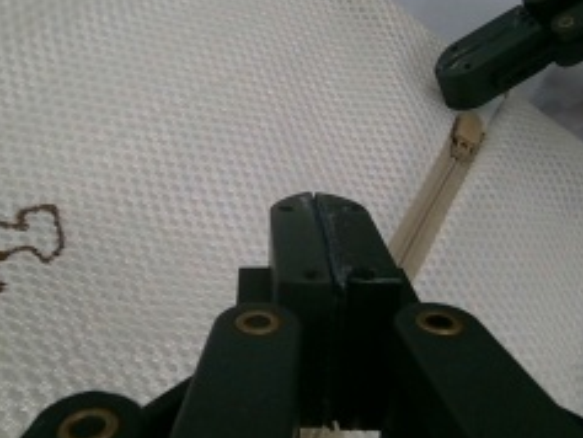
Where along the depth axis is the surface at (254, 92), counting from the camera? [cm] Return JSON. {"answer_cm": 19.7}
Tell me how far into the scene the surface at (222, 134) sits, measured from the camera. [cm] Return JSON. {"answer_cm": 18.4}
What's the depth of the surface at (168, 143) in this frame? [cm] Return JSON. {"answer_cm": 17.4}
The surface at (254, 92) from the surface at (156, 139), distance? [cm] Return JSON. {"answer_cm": 4.4}
